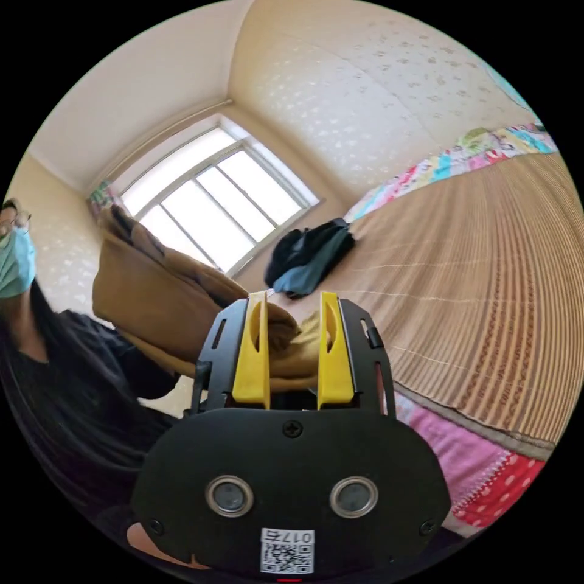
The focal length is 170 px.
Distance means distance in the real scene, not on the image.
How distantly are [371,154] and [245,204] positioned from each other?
1.631m

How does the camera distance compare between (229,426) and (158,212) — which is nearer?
(229,426)

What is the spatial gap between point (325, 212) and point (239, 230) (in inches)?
44.86

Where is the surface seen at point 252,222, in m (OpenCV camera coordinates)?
(-0.485, -0.952, 2.033)

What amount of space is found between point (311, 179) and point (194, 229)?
65.94 inches

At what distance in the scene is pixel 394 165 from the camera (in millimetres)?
1229

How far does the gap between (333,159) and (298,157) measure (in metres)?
0.540

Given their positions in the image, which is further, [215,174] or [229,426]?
[215,174]

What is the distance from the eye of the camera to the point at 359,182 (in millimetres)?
1698

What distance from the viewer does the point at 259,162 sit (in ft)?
6.461

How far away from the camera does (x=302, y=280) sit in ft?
2.404

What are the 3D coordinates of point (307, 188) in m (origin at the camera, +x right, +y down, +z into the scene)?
(0.221, -1.424, 1.976)

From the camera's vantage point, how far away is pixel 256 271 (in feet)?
6.456

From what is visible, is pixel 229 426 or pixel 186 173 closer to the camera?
pixel 229 426

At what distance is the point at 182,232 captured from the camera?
180.2 centimetres

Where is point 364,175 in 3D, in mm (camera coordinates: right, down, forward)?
(855, -1418, 1581)

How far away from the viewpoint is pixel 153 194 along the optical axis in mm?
1613

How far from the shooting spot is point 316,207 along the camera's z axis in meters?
2.026

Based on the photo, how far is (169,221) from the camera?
1749 mm

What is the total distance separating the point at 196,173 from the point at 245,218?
1025 millimetres

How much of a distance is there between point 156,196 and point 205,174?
2.425ft
